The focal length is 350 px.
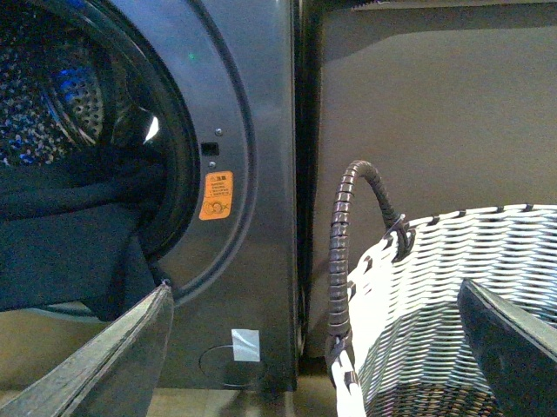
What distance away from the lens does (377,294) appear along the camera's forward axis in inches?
11.62

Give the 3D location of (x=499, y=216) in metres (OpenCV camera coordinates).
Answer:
(0.219, 0.004, 0.342)

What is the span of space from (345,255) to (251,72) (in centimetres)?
20.4

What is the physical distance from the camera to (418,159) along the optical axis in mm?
372

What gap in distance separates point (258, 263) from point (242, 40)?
0.254 m

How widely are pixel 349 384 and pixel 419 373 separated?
1.088ft

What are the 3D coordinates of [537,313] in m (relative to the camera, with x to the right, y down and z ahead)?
(0.299, 0.117, 0.397)

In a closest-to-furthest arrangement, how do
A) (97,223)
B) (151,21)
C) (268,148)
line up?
(151,21) → (268,148) → (97,223)

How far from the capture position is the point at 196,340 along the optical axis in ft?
1.727

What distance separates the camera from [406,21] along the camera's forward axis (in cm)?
30.7

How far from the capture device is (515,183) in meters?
0.381

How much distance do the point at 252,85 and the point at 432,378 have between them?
16.85 inches

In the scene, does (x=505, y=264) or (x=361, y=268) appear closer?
(x=361, y=268)

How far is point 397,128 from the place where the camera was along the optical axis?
35.6 centimetres

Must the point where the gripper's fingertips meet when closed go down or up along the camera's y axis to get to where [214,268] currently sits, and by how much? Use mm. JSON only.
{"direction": "down", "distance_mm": 49}

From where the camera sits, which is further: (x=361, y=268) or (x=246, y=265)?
(x=246, y=265)

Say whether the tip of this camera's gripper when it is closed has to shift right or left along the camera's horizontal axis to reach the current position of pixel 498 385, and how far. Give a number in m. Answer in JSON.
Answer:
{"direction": "right", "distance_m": 0.044}

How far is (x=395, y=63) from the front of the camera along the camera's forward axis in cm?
32.5

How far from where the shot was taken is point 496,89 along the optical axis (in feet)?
1.082

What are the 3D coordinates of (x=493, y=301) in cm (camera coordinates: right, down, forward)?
(5.4, 2.3, 8.7)

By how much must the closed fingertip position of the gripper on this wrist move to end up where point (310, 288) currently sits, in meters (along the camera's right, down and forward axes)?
(0.037, 0.086, 0.393)

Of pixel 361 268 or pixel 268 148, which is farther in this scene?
pixel 268 148

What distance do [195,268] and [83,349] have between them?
38.5 centimetres

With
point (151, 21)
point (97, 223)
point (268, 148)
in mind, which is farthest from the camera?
point (97, 223)

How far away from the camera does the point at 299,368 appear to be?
24.98 inches

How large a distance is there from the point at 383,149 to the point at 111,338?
34.4 cm

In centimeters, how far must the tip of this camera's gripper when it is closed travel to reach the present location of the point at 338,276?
10.3
